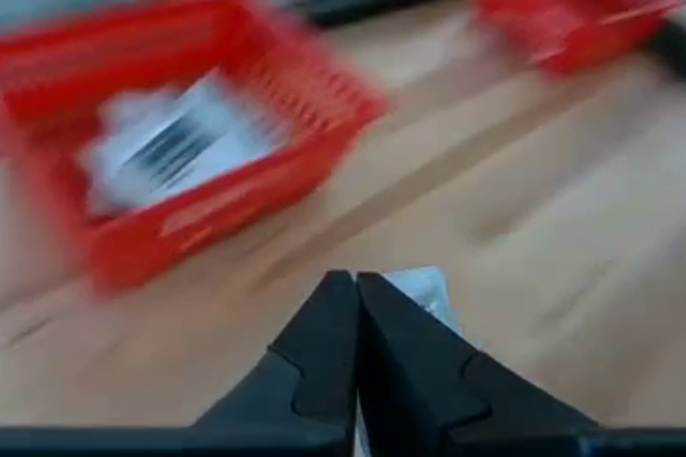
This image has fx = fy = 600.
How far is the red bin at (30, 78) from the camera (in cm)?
27.7
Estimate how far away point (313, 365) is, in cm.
7.0
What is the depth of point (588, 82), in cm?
45.7
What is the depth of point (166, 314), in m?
0.236
